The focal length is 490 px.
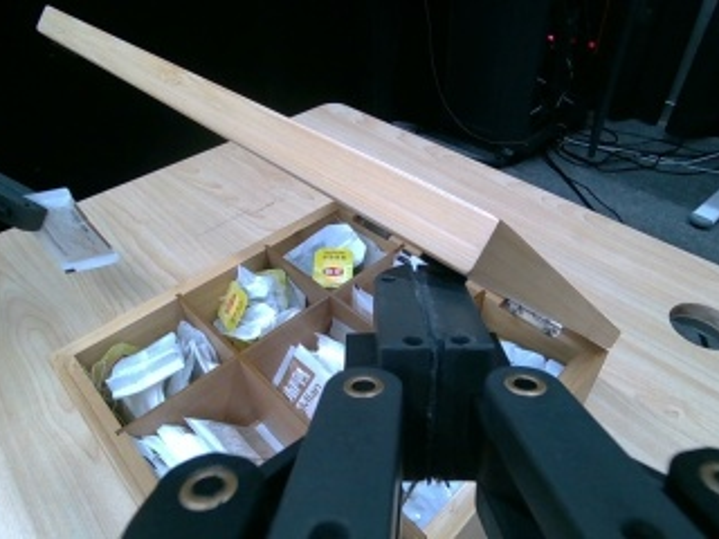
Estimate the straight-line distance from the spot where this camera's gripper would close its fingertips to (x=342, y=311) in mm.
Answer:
200

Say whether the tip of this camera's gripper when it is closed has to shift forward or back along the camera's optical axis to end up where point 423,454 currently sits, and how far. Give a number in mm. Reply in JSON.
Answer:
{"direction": "back", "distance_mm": 31}

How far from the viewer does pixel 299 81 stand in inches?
60.25

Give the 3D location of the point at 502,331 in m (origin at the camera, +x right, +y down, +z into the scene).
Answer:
(0.088, 0.038, 0.299)

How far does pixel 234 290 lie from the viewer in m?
0.330

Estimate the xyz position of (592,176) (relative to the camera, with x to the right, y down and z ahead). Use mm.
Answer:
(920, -369, 1897)

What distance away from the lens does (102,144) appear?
111.3 cm

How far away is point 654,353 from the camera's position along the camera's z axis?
36.0 centimetres

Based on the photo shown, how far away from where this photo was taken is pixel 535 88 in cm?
175.5

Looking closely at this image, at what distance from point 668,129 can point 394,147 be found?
6.702ft

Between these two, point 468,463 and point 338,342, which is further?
point 338,342

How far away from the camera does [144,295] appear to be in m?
0.428

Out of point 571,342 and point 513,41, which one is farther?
point 513,41

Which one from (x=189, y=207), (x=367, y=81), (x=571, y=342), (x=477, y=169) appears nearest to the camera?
(x=571, y=342)

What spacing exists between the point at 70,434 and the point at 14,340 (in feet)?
0.392

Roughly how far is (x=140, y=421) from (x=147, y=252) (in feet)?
0.845

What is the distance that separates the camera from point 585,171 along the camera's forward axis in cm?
192.6

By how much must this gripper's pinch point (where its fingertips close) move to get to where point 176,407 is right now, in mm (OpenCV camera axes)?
(-109, 67, 150)

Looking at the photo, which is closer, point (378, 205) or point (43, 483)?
point (378, 205)

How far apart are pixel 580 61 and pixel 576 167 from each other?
44.2cm

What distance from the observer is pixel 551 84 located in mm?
1900

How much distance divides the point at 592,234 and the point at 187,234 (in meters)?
0.400

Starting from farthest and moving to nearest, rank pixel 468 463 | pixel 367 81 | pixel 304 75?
pixel 367 81
pixel 304 75
pixel 468 463

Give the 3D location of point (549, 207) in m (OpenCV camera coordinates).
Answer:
(0.200, -0.065, 0.507)

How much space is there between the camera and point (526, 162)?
78.06 inches

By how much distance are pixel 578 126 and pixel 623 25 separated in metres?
0.681

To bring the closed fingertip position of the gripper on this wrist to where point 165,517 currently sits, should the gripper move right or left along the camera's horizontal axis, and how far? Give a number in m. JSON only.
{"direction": "left", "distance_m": 0.033}
